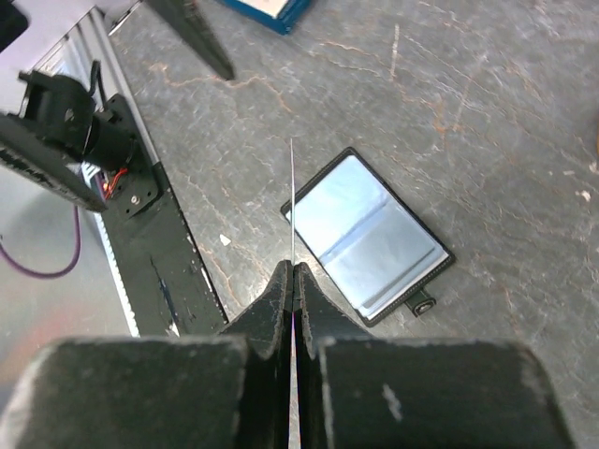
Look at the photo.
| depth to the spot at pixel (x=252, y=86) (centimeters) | 46.1 |
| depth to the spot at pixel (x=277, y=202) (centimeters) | 41.4 |
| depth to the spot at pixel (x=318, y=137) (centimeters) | 41.0 |
